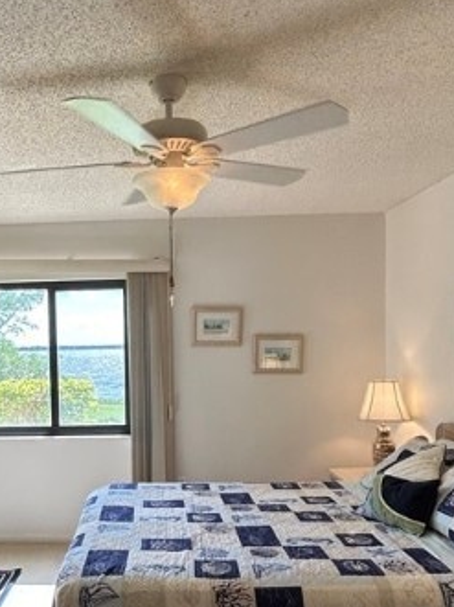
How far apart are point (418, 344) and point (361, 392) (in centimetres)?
72

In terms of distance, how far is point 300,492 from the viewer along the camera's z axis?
363cm

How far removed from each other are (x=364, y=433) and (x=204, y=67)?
3.34 m

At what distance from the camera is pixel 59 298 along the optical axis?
4778mm

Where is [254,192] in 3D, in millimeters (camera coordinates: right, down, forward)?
(142, -680, 4097)

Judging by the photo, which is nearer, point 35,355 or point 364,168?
point 364,168

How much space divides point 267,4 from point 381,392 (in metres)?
2.96

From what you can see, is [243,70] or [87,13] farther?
[243,70]

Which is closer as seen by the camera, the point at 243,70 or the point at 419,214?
the point at 243,70

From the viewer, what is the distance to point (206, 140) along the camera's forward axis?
2241mm

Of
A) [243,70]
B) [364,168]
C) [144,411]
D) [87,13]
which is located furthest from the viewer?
[144,411]

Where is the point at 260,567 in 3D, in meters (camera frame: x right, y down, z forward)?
(0.13, 1.04, 2.30)

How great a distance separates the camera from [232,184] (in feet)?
12.8

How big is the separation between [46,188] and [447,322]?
8.40 feet

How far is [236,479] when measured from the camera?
4718 mm

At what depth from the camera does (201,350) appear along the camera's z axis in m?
4.76

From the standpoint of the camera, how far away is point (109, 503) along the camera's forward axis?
318 cm

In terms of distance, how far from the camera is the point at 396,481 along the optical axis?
3.05m

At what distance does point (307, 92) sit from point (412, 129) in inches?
29.7

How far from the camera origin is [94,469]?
4.60 m

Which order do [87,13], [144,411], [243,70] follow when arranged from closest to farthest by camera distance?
[87,13]
[243,70]
[144,411]

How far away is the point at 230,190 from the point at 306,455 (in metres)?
2.12

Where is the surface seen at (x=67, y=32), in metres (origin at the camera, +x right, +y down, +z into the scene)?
(-0.51, -0.83, 1.97)
